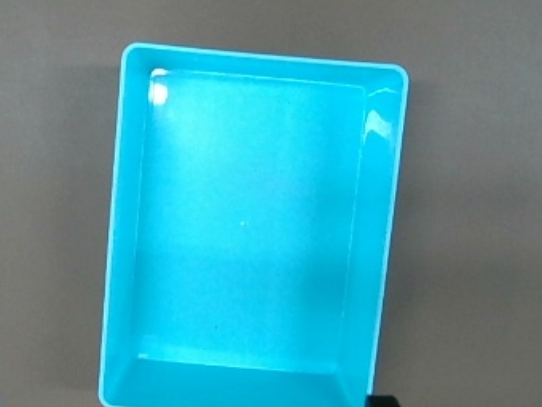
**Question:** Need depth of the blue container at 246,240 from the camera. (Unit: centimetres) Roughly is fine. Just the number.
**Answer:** 63

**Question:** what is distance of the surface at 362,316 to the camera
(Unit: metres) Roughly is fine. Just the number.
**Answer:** 0.59

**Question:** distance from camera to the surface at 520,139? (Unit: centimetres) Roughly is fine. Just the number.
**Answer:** 65

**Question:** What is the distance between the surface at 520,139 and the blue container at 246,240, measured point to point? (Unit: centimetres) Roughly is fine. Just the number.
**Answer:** 30

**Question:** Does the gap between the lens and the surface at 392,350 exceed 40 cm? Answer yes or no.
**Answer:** Yes.

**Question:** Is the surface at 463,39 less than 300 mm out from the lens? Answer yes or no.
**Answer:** No.

